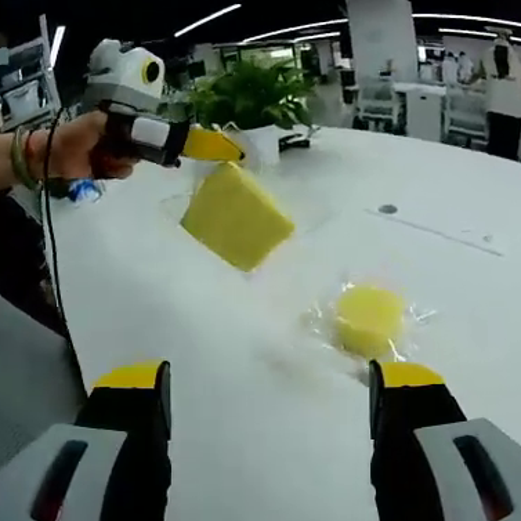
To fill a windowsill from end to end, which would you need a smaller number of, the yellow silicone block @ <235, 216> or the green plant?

The green plant

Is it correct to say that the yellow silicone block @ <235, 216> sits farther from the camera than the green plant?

No

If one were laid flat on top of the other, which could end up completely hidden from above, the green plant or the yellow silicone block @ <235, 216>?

The yellow silicone block

